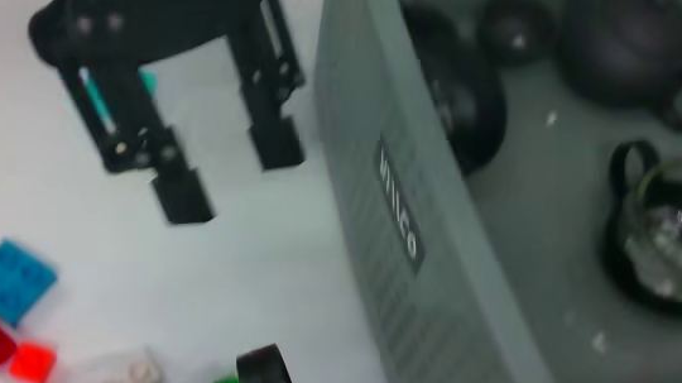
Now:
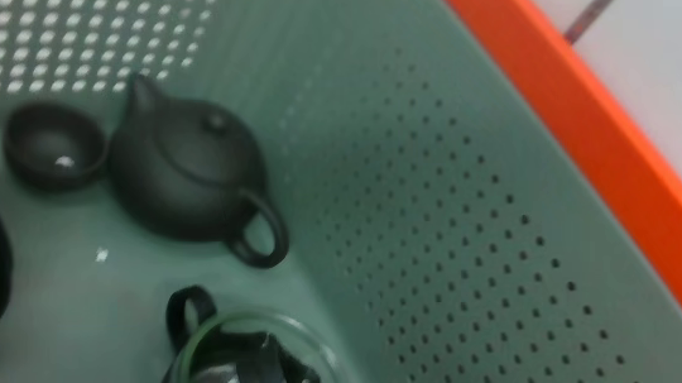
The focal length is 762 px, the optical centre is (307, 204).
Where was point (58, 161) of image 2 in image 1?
[513, 42]
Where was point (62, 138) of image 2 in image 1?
[518, 23]
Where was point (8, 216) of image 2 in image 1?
hidden
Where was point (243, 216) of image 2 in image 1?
[674, 85]
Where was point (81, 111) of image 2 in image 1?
out of view
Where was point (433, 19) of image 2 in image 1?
out of view
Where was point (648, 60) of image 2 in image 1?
out of view
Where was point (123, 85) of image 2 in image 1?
out of view
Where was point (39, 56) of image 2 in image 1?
out of view
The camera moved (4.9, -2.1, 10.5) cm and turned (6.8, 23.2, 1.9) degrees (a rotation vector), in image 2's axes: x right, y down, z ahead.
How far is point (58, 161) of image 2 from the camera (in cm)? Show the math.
In image 1: (513, 42)
Lens distortion: small
Without the rotation = (513, 42) rotated by (-6.8, -23.2, -1.9) degrees = (194, 137)
Disparity in x = 194 - 58 = 136 px
Pixels from centre = 194 - 307 = -113 px
Depth = (focal length * move right - pixels from centre * move ahead) / disparity = (762 * 4.9 - (-113) * 10.5) / 136 = (3733.8 - (-1186.5)) / 136 = 4920.3 / 136 = 36.2 cm
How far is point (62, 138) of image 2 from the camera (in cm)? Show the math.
In image 1: (518, 23)
Lens distortion: small
Without the rotation = (518, 23) rotated by (-6.8, -23.2, -1.9) degrees = (198, 119)
Disparity in x = 198 - 62 = 136 px
Pixels from centre = 198 - 307 = -109 px
Depth = (focal length * move right - pixels from centre * move ahead) / disparity = (762 * 4.9 - (-109) * 10.5) / 136 = (3733.8 - (-1144.5)) / 136 = 4878.3 / 136 = 35.9 cm
